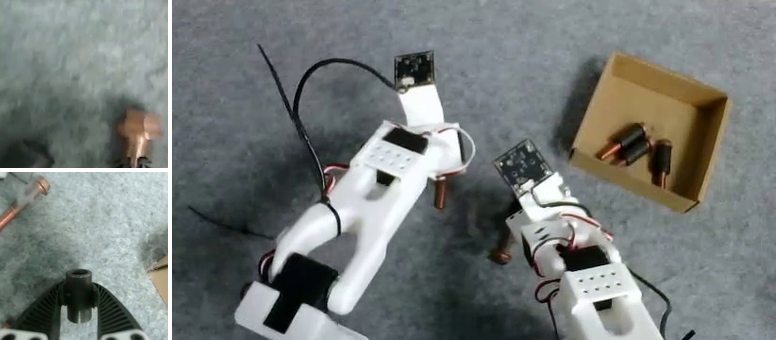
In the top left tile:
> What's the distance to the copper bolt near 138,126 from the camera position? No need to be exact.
Maybe 14 cm.
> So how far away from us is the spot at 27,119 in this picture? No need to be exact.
It's about 15 cm away.
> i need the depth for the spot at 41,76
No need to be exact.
It's about 15 cm away.
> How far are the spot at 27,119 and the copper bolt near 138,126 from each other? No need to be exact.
Somewhere around 4 cm.
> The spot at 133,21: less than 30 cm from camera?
yes
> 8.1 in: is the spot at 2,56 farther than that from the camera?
no
